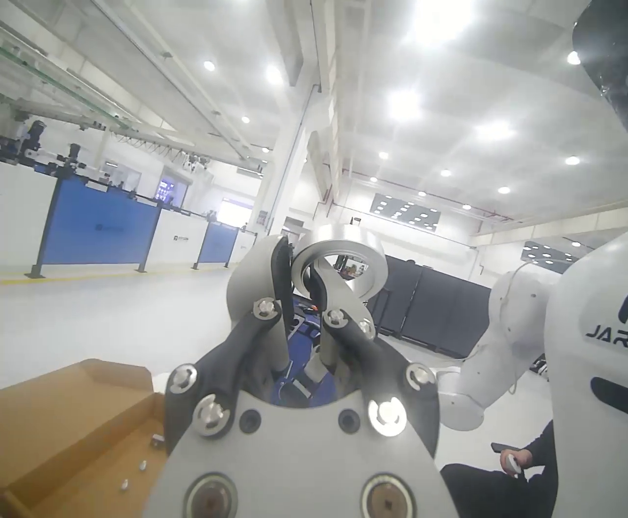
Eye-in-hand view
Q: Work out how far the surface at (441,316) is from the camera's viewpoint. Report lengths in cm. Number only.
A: 433.0
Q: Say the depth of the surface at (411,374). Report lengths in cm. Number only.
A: 7.3
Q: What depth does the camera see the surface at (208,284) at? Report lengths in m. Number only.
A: 4.383
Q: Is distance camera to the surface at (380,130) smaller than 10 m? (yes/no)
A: Yes
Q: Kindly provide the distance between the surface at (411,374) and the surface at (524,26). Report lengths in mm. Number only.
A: 5683
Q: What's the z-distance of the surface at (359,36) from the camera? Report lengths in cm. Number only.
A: 415.5
